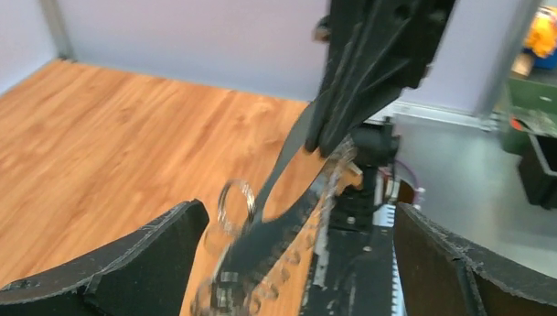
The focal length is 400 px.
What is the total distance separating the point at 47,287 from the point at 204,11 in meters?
0.879

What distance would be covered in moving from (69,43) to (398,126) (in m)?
0.828

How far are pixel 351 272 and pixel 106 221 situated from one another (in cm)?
37.3

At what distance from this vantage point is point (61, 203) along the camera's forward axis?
24.84 inches

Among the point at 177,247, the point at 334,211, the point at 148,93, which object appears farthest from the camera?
the point at 148,93

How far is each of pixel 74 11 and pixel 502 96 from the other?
3.273 feet

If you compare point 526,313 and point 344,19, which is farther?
point 344,19

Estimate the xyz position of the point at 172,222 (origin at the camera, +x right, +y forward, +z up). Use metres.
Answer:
(-0.032, 0.119, -0.019)

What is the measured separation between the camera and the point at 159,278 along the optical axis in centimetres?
10.8

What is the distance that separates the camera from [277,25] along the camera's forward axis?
2.796 feet

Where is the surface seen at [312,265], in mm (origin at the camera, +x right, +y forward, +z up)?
(49, 557, -152)

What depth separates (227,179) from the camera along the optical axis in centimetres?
68.4

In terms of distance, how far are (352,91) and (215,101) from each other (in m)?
0.695

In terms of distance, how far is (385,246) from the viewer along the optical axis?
1.905ft

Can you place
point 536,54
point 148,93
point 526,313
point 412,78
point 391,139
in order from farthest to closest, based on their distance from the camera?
point 536,54 → point 148,93 → point 391,139 → point 412,78 → point 526,313

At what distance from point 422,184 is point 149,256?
65.6 cm

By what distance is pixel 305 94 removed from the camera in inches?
37.12

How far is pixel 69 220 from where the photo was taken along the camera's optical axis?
23.85 inches

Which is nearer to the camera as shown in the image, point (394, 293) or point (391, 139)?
point (394, 293)

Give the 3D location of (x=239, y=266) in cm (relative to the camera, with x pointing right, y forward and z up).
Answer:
(-1.6, 15.9, -4.3)

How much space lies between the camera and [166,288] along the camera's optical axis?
11.4cm

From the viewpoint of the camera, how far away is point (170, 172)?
0.692 m

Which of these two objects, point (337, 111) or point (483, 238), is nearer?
point (337, 111)
